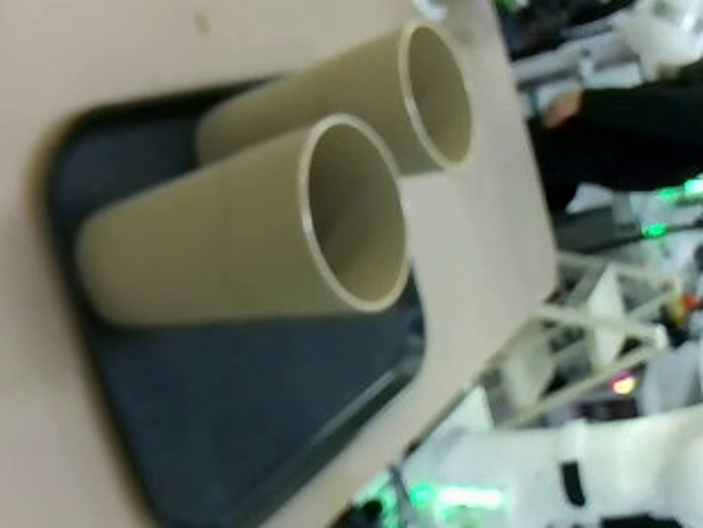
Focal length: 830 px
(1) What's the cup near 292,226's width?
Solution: 0.074 metres.
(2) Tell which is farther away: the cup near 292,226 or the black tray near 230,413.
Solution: The black tray.
